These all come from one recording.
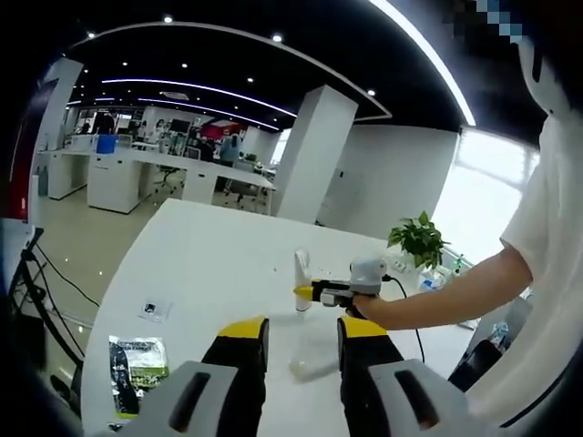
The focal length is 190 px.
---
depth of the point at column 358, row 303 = 34.6 cm.
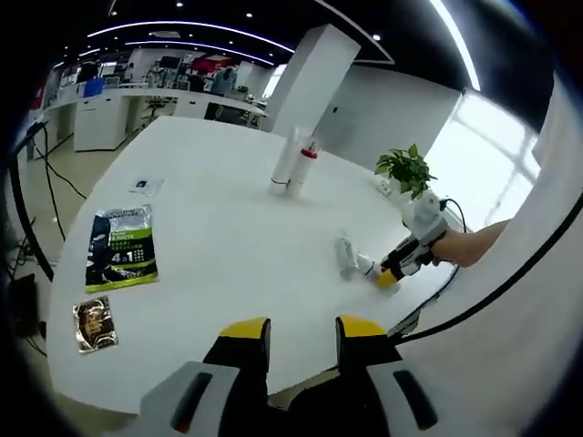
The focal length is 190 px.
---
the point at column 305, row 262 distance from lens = 32.9 cm.
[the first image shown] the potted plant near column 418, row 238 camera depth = 93.7 cm.
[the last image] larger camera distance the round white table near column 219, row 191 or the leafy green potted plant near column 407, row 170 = The leafy green potted plant.
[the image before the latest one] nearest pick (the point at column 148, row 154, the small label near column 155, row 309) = The small label near column 155, row 309.
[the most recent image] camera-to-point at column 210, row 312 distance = 19.0 cm.
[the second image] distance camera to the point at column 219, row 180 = 41.3 cm.
